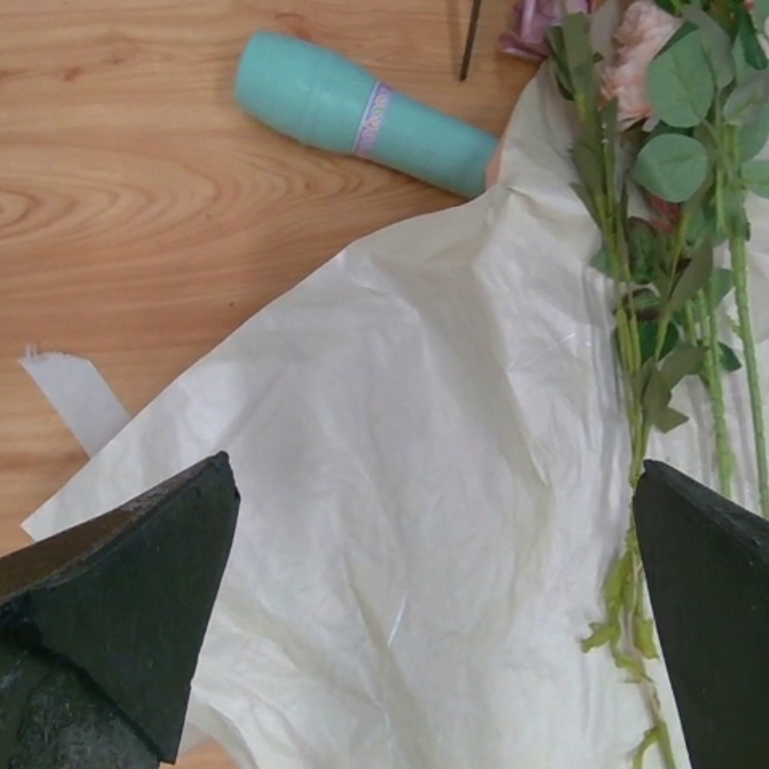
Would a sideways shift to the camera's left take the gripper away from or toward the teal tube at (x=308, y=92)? toward
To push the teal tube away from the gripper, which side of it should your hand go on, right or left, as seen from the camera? right
